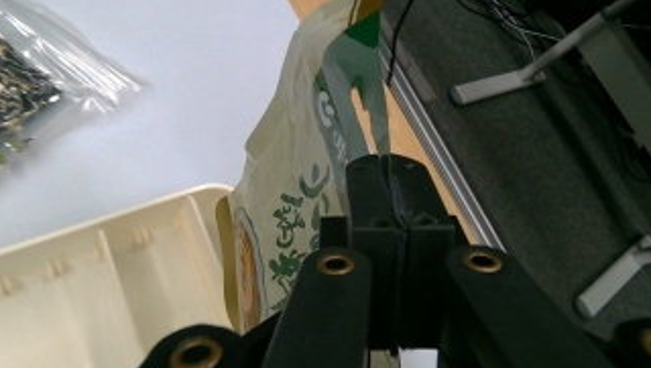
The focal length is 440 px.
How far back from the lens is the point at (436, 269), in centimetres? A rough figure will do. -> 8 centimetres
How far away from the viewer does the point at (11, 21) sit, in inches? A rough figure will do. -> 12 inches
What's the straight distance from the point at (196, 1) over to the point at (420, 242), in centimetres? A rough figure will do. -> 38 centimetres
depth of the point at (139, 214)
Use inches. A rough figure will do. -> 11 inches
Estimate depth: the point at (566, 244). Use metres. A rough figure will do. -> 1.45 metres
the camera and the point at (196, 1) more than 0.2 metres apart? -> yes
